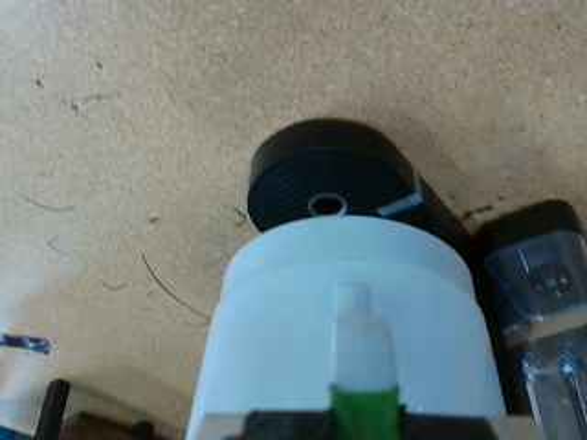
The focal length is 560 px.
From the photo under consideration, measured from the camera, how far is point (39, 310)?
0.593 metres

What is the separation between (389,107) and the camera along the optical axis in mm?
374

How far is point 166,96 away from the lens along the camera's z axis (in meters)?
0.373

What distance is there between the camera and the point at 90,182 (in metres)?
0.439

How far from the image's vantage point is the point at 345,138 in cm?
37.0

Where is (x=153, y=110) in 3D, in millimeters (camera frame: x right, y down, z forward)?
(-102, -74, 383)

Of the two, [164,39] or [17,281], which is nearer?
[164,39]

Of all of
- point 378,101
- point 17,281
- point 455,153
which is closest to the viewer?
point 378,101

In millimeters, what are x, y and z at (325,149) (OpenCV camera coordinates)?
(15, -45, 364)

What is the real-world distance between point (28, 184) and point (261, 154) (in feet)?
0.634

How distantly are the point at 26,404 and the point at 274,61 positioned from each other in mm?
677

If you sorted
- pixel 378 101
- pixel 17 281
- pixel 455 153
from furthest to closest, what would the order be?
pixel 17 281 → pixel 455 153 → pixel 378 101

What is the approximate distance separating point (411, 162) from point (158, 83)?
18.5 cm

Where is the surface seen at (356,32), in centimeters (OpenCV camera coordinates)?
(3.2, -11.1, 33.3)

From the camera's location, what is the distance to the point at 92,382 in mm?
725

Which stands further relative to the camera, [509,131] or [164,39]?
[509,131]

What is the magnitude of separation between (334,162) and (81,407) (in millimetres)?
615

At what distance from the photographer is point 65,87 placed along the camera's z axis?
371mm

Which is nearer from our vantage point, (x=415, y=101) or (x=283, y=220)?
(x=415, y=101)

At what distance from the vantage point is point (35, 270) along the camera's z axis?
535mm

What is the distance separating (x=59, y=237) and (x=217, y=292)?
0.153m

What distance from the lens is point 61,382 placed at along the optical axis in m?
0.721

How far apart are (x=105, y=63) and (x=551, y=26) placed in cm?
27.0
